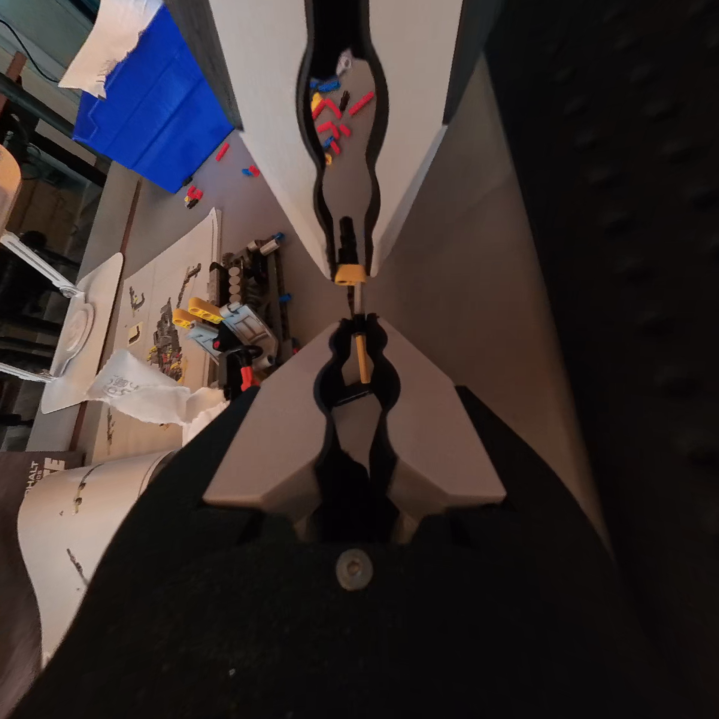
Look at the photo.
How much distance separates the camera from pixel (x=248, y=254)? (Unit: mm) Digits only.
244

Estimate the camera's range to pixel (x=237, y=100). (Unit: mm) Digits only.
91

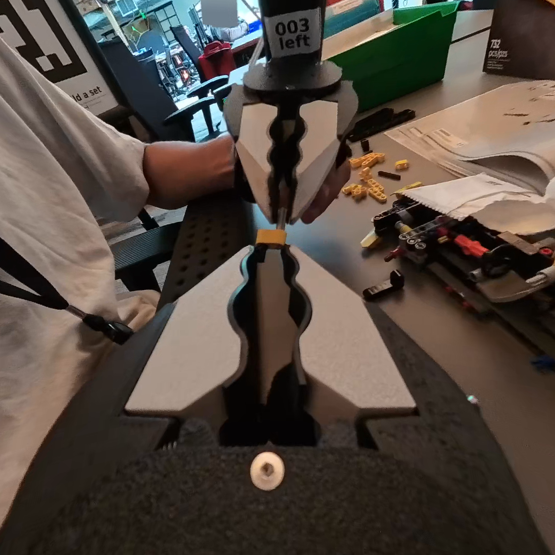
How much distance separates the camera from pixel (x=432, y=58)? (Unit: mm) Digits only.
481

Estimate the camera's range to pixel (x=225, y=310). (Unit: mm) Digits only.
92

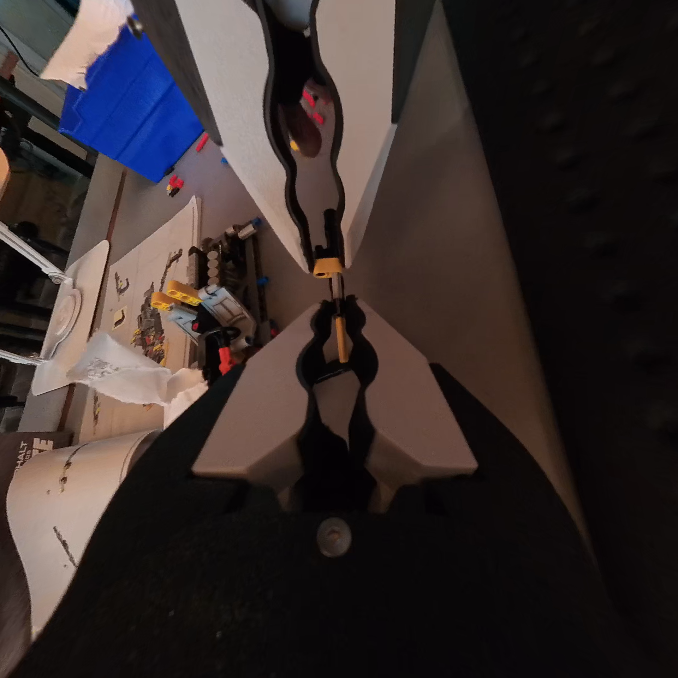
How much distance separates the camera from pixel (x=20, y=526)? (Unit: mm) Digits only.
250

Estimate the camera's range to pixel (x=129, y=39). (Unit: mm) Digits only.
273

